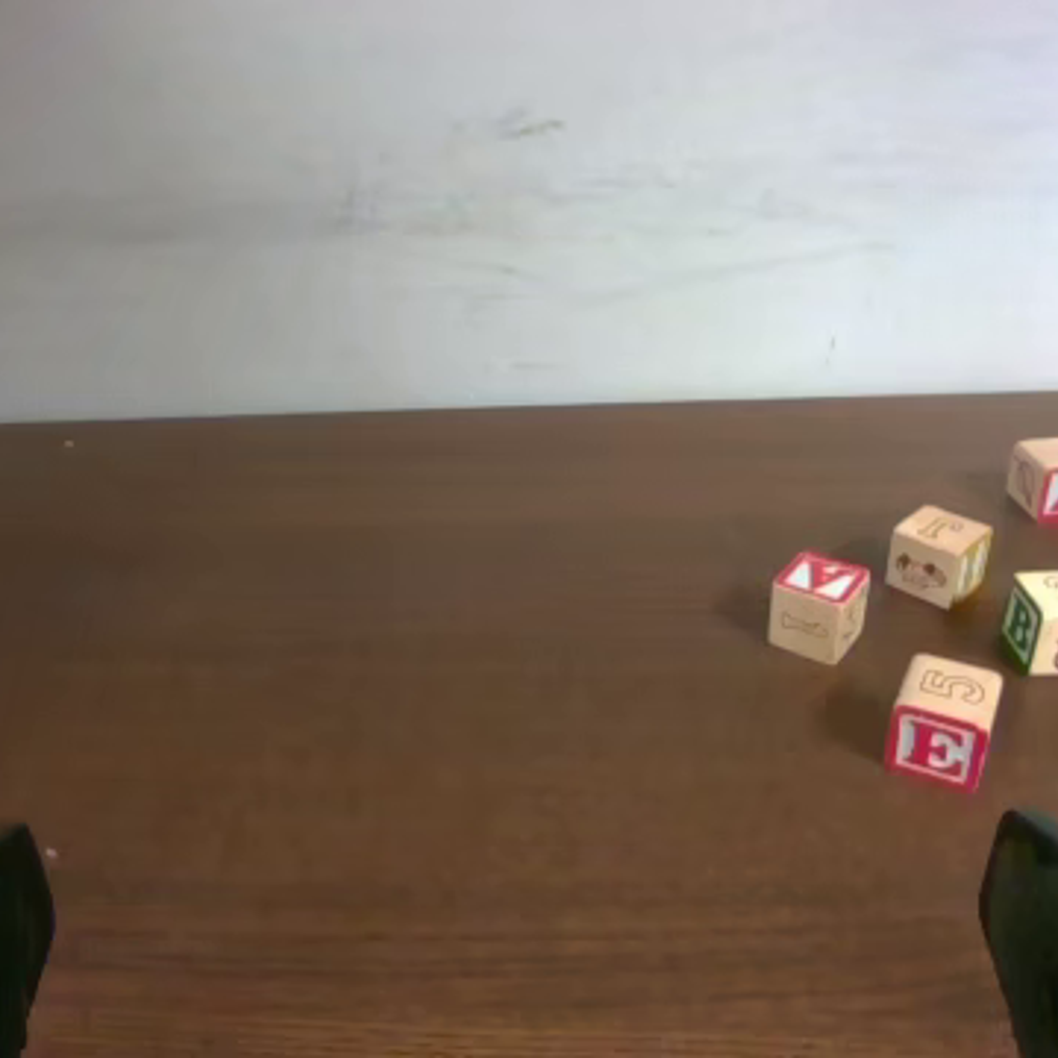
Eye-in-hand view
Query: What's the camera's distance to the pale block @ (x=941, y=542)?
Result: 40.0 cm
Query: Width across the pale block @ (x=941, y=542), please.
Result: 3.9 cm
